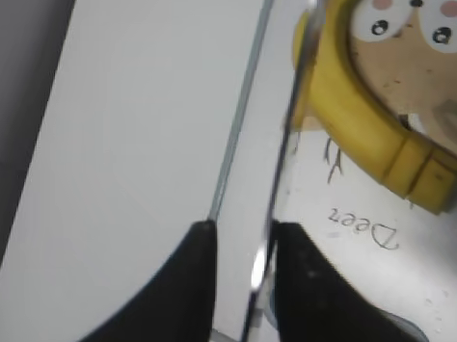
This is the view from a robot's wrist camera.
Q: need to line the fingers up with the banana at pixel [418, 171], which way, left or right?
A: I'm going with right.
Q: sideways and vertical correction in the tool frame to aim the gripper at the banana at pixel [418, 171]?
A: Go 98 mm right and 41 mm down.
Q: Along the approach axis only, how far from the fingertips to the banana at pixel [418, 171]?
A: Close to 140 mm.
